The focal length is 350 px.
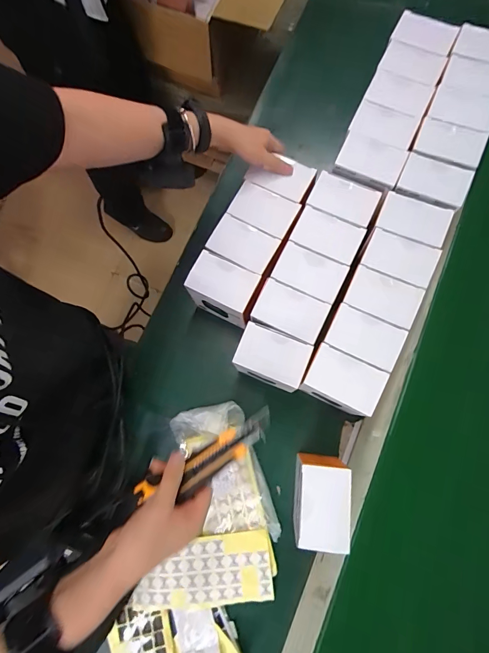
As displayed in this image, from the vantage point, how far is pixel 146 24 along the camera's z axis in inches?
40.02

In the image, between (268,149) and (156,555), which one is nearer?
(156,555)

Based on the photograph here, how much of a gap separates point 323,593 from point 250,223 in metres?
0.561

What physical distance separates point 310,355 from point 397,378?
0.196 metres

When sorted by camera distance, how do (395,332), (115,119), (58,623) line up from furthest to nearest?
1. (395,332)
2. (115,119)
3. (58,623)

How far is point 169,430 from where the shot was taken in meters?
0.544

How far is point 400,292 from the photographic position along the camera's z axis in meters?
0.492

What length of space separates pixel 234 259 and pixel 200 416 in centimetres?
24.6

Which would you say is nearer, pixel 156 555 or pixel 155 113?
pixel 156 555

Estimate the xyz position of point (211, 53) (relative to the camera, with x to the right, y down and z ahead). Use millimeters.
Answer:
(-94, -780, 1005)

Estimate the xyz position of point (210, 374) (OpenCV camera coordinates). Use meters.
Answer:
(-0.059, 0.082, 0.605)

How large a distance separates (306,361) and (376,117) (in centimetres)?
41.9

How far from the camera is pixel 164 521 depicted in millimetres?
324

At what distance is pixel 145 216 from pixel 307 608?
4.494ft

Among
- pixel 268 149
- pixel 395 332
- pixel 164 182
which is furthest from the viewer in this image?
pixel 164 182

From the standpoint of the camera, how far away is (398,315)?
48.4cm

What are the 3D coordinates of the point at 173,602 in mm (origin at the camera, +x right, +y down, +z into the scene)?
(-104, 403, 515)

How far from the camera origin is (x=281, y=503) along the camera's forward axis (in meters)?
0.545

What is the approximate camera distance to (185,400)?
585 millimetres

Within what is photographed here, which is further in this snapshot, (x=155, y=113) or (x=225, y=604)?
(x=225, y=604)

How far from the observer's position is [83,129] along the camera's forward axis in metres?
0.400

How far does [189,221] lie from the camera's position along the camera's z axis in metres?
1.435

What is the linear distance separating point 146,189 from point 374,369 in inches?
47.40
